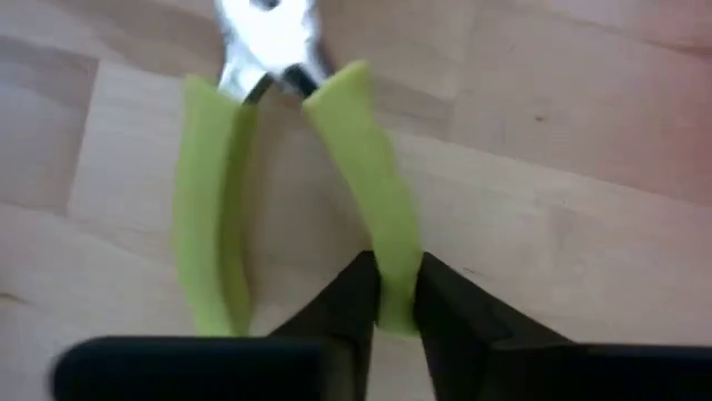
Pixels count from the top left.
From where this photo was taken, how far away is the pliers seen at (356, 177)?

8.6 cm

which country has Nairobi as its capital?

Nairobi is the capital of Kenya.

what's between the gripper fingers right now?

one handle of the pliers

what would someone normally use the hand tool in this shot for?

gripping or cutting things like wire

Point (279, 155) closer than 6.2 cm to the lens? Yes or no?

No

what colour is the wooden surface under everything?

It's a light tan wood colour.

